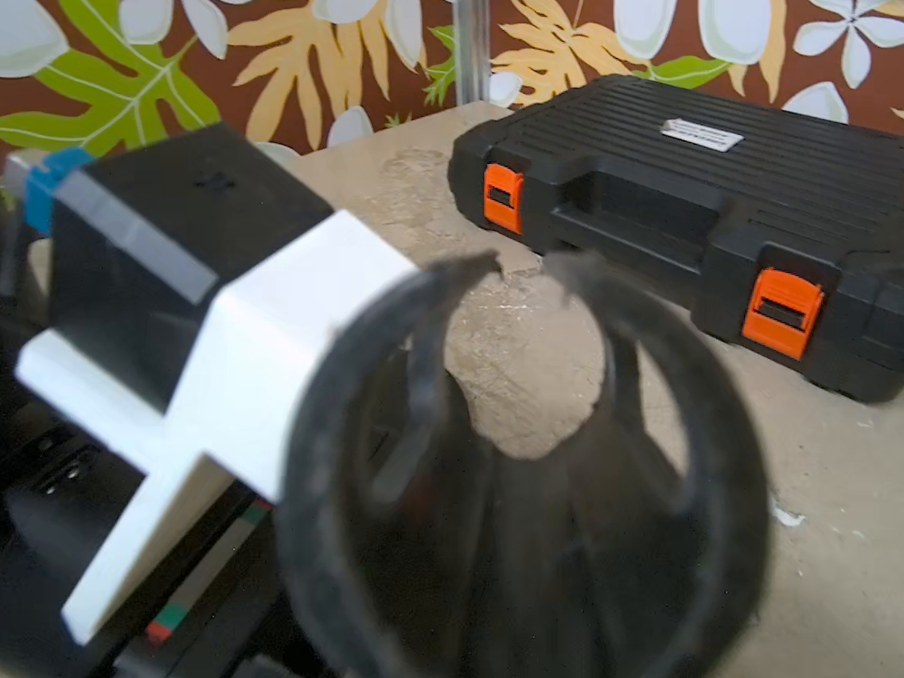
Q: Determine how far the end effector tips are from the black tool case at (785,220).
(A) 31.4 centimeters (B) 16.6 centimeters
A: A
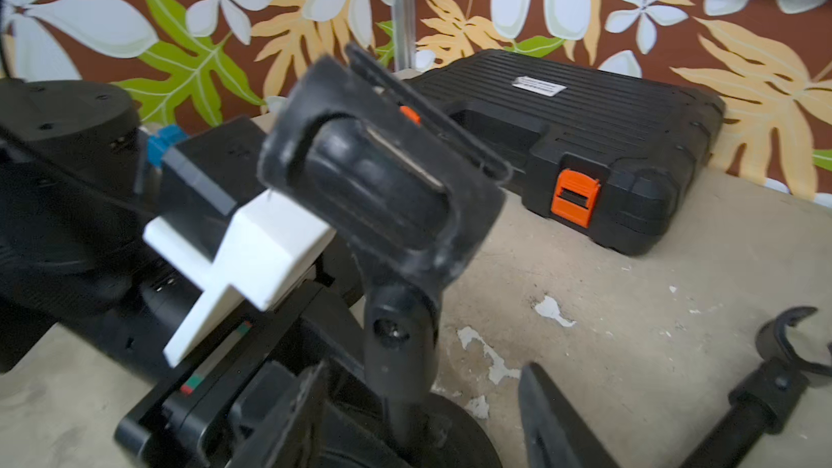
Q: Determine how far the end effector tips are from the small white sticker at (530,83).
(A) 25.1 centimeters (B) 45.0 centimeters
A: B
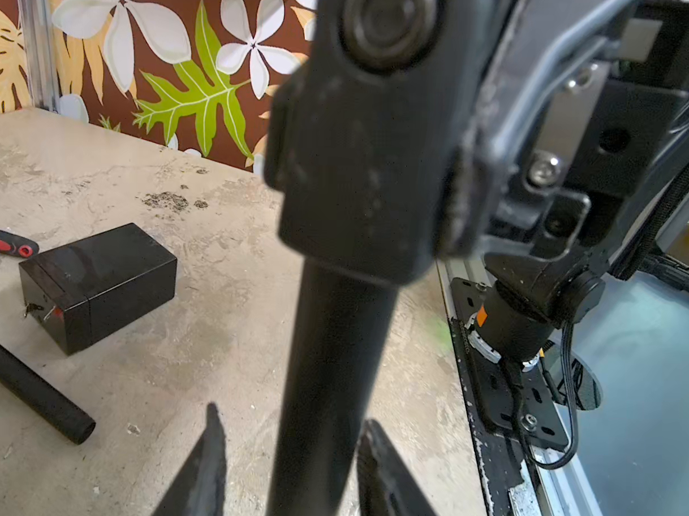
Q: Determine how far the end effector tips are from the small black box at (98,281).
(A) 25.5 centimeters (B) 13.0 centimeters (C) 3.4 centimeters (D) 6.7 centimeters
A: A
